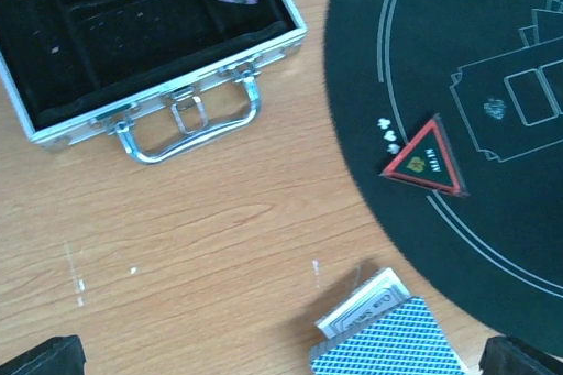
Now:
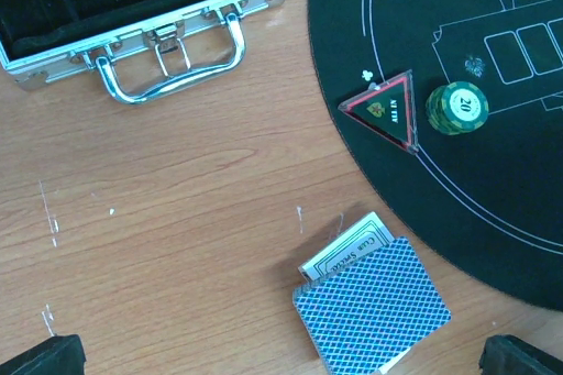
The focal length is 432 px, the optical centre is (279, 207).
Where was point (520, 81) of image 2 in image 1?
[543, 122]
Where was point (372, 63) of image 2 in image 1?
[389, 110]
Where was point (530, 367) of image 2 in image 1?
on the gripper
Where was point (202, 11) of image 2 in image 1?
[218, 71]
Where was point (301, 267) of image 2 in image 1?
[317, 325]
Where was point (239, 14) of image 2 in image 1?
[254, 71]
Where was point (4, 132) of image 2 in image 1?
[32, 194]
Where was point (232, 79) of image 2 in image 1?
[248, 133]
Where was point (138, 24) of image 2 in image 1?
[155, 88]
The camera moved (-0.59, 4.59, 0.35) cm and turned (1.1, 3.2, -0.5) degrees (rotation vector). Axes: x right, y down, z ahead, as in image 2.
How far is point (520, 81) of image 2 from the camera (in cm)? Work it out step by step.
Same point in image 1: (543, 122)
Lens distortion: small
Corrected for the turn = (543, 122) rotated by (-1.1, -3.2, 0.5) degrees = (511, 135)
Parallax in y = 135 - 81 = 54 px
Pixels from centre = 135 - 207 = -72 px
Depth = (focal length * move down - pixels from centre * move ahead) / parallax = (432 * 4.59 - (-72) * 0.35) / 54 = (1982.88 - (-25.2)) / 54 = 2008.08 / 54 = 37.2 cm
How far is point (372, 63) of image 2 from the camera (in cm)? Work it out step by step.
Same point in image 1: (389, 110)
Lens distortion: small
Corrected for the turn = (389, 110) rotated by (-1.1, -3.2, 0.5) degrees = (364, 121)
Parallax in y = 121 - 63 = 58 px
Pixels from centre = 121 - 207 = -86 px
Depth = (focal length * move down - pixels from centre * move ahead) / parallax = (432 * 4.59 - (-86) * 0.35) / 58 = (1982.88 - (-30.1)) / 58 = 2012.98 / 58 = 34.7 cm
